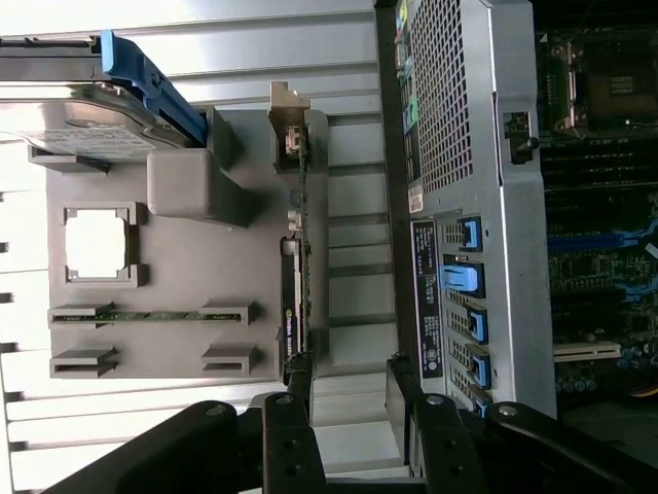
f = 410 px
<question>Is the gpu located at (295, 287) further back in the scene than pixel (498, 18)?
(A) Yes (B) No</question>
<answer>A</answer>
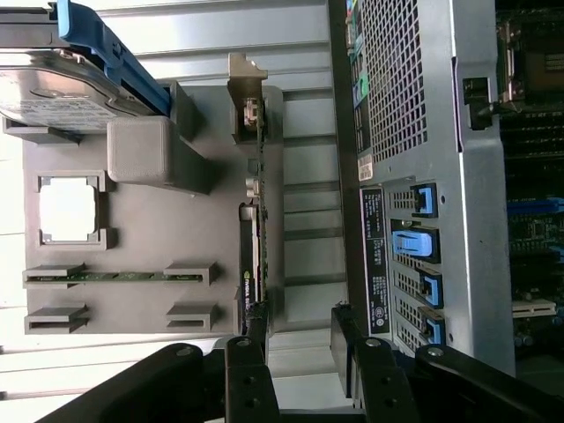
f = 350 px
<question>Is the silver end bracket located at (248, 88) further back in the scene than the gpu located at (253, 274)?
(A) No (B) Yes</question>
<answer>A</answer>
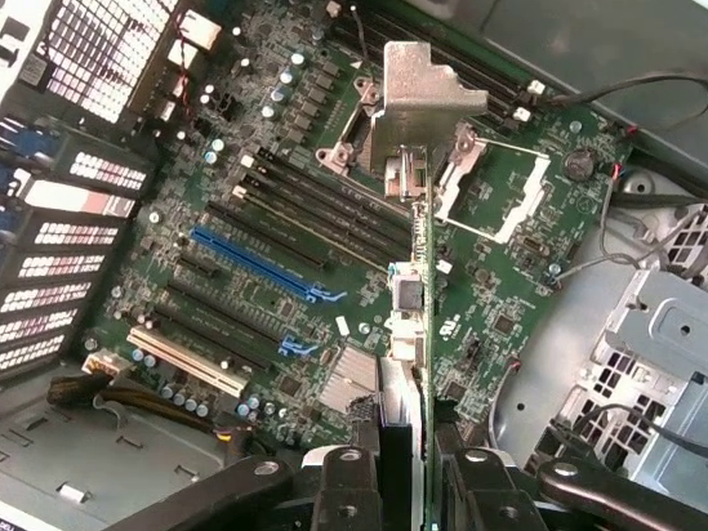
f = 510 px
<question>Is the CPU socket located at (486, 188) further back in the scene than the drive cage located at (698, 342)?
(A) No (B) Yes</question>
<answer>B</answer>
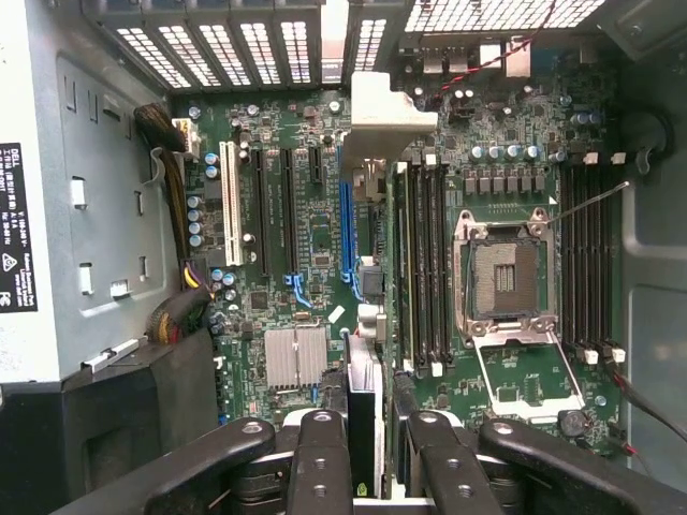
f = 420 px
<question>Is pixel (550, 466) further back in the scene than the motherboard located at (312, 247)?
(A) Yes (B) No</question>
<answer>B</answer>
